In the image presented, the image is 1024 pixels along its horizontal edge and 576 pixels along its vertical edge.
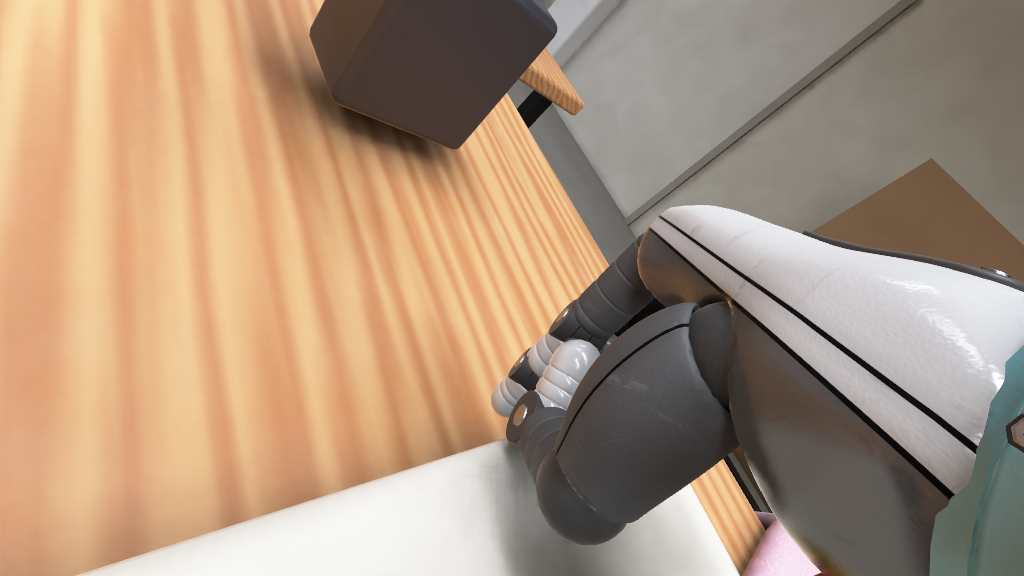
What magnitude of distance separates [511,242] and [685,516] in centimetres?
27.7

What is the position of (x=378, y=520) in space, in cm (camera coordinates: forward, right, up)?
(9.7, -2.9, -5.1)

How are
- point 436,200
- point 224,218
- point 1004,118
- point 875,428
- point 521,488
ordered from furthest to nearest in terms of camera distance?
point 1004,118
point 436,200
point 224,218
point 521,488
point 875,428

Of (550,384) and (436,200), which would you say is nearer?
(550,384)

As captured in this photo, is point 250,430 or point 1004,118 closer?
point 250,430

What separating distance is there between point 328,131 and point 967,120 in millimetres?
3580

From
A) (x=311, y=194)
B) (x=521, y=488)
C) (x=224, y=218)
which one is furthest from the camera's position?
(x=311, y=194)

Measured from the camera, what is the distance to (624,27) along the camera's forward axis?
3.96m

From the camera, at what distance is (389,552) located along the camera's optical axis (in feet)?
0.31

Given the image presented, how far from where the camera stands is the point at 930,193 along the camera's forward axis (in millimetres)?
2079

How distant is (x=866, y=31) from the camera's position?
2.80 m

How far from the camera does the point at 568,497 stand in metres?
0.10

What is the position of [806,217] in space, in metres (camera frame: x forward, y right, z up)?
(2.976, 1.966, 0.471)

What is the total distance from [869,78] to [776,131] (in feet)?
1.82

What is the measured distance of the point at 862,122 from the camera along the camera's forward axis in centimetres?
281.4

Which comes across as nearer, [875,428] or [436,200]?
[875,428]

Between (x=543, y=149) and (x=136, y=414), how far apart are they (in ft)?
11.16

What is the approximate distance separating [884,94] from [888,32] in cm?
38.6

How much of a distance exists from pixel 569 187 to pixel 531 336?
9.984 ft

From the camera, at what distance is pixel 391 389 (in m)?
0.23

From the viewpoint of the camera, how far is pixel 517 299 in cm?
36.4

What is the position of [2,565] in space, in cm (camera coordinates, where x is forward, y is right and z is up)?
(11.6, -13.2, -7.2)

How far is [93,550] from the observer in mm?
128
